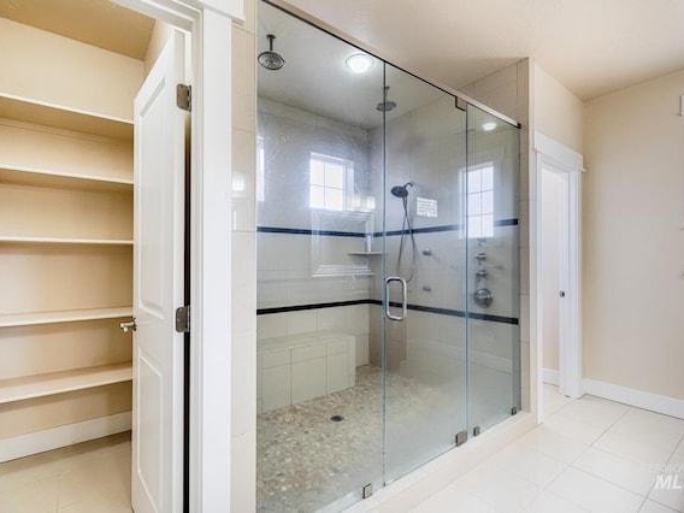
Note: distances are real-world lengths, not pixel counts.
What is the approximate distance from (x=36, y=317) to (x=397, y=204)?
93.4 inches

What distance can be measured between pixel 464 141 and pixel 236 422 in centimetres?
232

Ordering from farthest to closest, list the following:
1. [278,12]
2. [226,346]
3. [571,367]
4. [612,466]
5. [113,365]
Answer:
1. [571,367]
2. [113,365]
3. [612,466]
4. [278,12]
5. [226,346]

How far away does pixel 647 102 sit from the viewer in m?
2.85

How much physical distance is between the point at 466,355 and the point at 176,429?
1.99 meters

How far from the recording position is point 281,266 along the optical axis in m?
2.14

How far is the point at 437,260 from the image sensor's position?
2707 mm

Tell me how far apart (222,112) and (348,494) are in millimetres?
1719

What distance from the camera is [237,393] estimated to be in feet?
3.97

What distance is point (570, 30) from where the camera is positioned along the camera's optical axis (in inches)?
86.5

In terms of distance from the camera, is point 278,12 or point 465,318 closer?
point 278,12

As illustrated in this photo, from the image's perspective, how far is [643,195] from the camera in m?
2.86

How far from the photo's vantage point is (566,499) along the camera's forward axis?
1.78 meters

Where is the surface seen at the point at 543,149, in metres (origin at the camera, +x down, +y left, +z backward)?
(-0.81, -1.53, -2.67)

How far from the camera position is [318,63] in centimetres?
199

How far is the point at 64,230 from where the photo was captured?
90.3 inches

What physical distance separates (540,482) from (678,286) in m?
1.96

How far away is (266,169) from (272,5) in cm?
71

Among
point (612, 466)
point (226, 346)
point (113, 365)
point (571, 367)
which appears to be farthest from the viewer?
point (571, 367)

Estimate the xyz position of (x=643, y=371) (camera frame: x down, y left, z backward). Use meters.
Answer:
(0.93, -2.45, -2.86)

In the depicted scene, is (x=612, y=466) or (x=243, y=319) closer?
(x=243, y=319)

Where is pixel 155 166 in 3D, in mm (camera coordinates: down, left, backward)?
(-361, 750, -1419)

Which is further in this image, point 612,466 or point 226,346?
point 612,466
